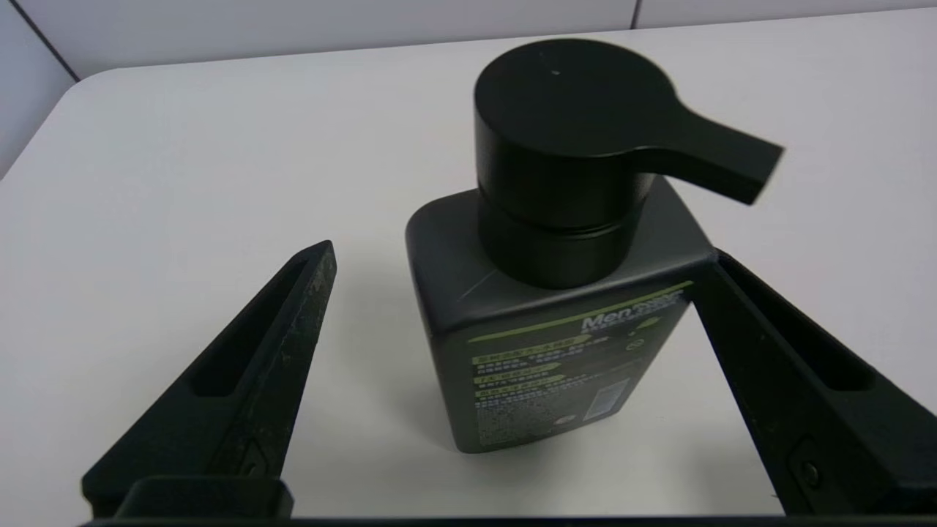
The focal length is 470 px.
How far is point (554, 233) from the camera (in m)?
0.08
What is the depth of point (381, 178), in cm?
26.5
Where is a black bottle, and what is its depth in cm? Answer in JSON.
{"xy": [561, 255], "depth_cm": 8.6}
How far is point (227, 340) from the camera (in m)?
0.09
